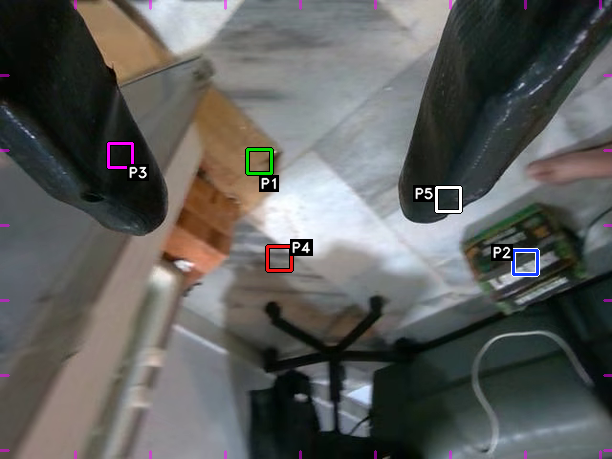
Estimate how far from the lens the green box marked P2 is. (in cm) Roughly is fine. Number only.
96
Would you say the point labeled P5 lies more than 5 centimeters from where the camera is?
yes
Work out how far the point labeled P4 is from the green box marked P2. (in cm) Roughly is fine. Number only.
66
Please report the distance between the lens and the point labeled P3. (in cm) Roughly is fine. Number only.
8
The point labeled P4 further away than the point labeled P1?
yes
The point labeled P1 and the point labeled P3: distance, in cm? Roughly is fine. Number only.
88
